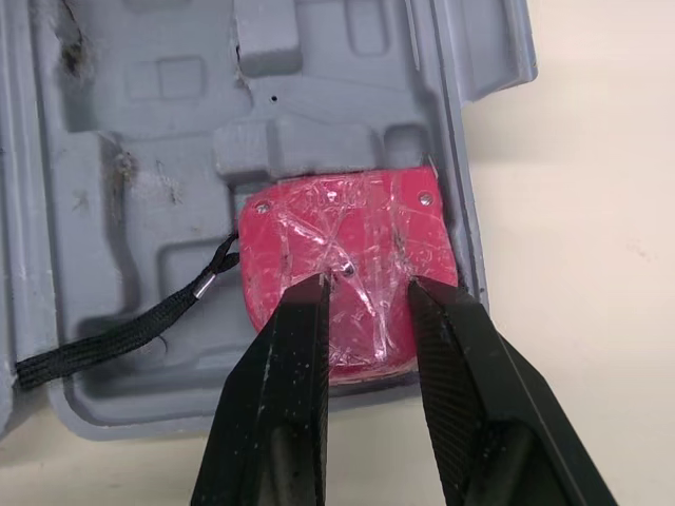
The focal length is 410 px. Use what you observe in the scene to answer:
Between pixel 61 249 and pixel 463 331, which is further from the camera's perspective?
pixel 61 249

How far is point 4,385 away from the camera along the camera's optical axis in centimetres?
10.6

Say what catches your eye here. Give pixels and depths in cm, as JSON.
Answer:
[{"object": "red tape measure", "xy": [338, 231], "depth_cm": 10.6}]

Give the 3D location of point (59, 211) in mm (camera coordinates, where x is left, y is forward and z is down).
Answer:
(78, 114, -12)

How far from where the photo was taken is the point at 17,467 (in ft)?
0.396

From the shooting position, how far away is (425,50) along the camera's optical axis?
0.126 metres

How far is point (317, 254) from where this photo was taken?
0.341 ft

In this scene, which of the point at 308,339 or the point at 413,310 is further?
the point at 413,310

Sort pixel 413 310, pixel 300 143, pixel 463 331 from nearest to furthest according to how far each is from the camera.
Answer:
pixel 463 331 → pixel 413 310 → pixel 300 143

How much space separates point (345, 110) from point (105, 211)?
78 millimetres

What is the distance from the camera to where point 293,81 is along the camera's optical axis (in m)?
0.129

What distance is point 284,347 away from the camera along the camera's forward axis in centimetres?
6.9

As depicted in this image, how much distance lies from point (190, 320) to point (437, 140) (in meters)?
0.094

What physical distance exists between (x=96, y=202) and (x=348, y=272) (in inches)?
2.90

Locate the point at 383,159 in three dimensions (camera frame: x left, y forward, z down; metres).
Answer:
(-0.014, 0.129, -0.030)

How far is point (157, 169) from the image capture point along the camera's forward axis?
12.5 cm

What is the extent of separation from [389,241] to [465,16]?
7.2 centimetres

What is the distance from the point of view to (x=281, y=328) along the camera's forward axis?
0.242ft
